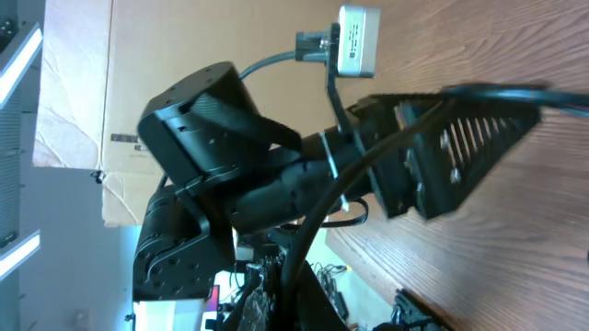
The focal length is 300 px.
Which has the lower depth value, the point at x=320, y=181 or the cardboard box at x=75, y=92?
The point at x=320, y=181.
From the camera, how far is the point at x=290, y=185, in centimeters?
Roughly 20.6 cm.
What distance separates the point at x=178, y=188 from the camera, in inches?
Roughly 7.8 in.
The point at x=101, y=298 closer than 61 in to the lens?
No.
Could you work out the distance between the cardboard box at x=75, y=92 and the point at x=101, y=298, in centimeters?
Roughly 386.1 cm.
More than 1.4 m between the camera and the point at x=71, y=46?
No.
